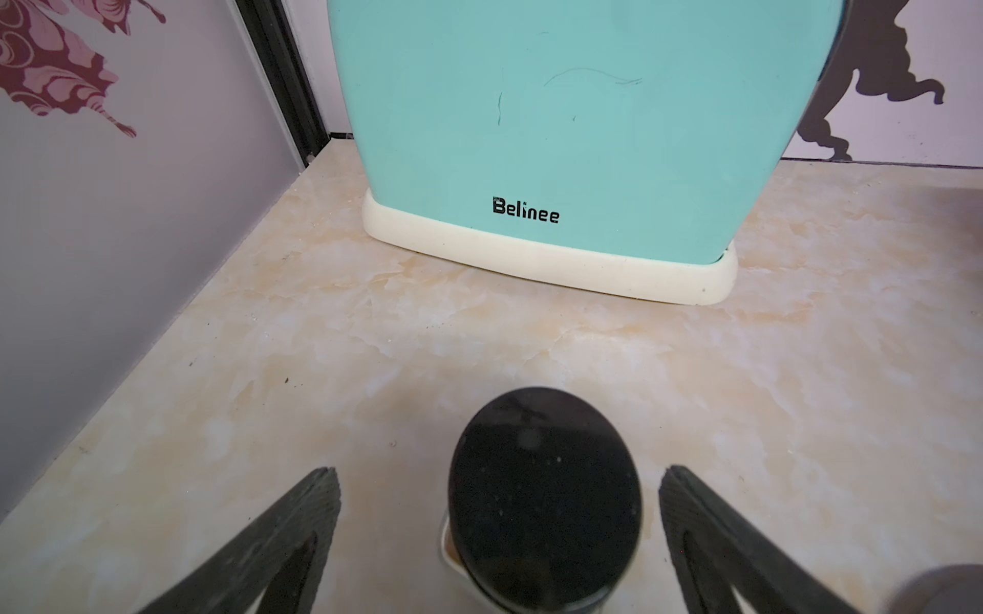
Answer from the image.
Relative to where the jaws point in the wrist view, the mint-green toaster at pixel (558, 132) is 78 mm up.
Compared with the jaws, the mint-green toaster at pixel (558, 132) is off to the right.
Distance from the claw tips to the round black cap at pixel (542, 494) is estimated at 27 mm.
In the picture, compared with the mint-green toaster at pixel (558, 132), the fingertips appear lower.
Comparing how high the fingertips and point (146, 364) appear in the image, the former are lower.
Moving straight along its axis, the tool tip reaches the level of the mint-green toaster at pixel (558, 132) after 127 mm.
